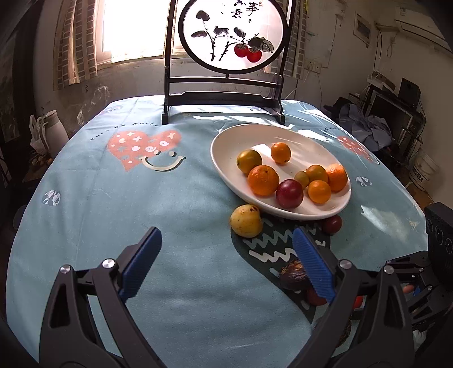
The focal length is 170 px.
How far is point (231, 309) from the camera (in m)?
0.134
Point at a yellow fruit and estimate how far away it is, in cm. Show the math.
Location: (245, 220)
Endpoints: (240, 205), (251, 237)
Apparent span = √((251 - 240)² + (237 - 205)²) = 34 px
Physical span ≈ 3.9 cm
Depth = focal length · physical span / apparent span = 170 · 3.9 / 34 = 19.5 cm
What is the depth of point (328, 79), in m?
1.073
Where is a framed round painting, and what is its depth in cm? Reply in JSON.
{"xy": [232, 36], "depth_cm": 35.8}
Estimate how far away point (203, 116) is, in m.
0.447
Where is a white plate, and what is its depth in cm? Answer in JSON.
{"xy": [226, 158], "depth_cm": 29.7}
